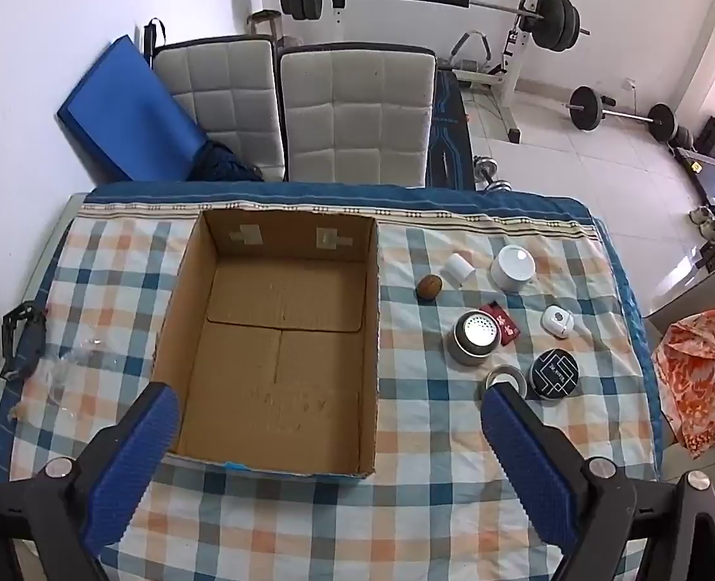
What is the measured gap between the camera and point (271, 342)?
55.8 cm

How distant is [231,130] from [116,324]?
770mm

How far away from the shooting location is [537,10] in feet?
4.962

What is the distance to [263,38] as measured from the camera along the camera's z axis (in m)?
0.875

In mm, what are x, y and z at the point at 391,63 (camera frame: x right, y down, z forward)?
(92, -556, 853)

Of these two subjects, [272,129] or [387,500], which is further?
[272,129]

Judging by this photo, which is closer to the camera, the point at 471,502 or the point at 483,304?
the point at 471,502

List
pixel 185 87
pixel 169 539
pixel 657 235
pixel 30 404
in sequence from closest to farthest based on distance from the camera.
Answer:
pixel 169 539 < pixel 30 404 < pixel 185 87 < pixel 657 235

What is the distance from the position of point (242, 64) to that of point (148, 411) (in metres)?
1.086

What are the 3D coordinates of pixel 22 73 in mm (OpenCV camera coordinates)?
(-655, -423, 468)

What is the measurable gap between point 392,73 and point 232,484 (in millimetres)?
936

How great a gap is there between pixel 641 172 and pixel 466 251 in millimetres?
2266

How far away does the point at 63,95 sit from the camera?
615mm

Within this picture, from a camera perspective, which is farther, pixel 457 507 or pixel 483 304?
pixel 483 304

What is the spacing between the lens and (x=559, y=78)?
217.2 centimetres

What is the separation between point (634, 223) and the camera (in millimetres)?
1762

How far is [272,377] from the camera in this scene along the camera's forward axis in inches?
20.89

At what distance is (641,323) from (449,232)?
1.372 ft

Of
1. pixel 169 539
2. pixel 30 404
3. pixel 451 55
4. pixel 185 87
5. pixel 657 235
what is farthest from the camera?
pixel 451 55

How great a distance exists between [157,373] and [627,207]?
2.337m

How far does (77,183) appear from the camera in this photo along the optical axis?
2.428 ft

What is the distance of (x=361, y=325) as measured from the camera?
57.7 cm

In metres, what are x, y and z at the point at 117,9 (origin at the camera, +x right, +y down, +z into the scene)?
(-0.623, -0.745, 0.695)
